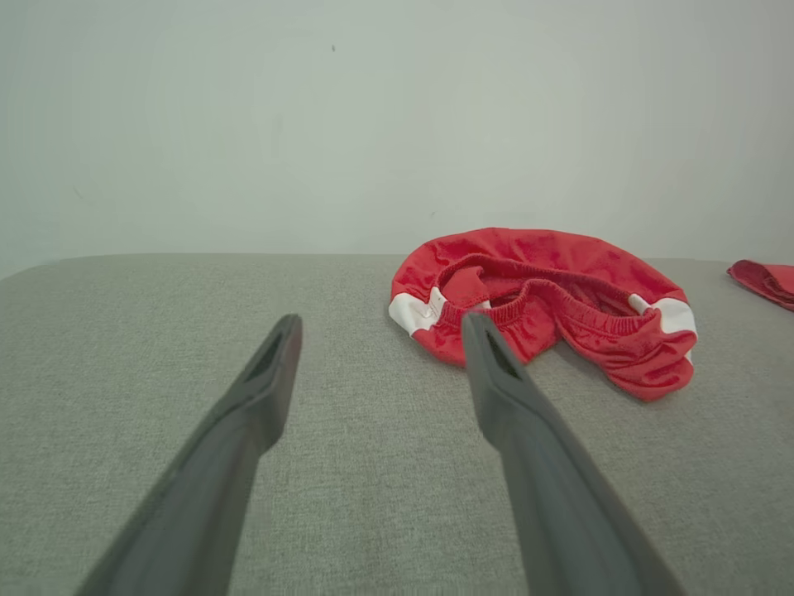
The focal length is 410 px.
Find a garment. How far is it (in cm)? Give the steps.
Position in the image: (559, 286)
Edge pixels: (395, 277), (695, 333)
Size in pixels = sqrt((695 - 395)^2 + (333 - 277)^2) = 305 px
Real size: about 21.6 cm
Distance from the camera = focal length * real size / size in pixels = 410 * 21.6 / 305 = 29.0 cm
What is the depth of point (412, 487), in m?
0.20
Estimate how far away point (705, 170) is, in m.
0.70
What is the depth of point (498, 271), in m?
0.34
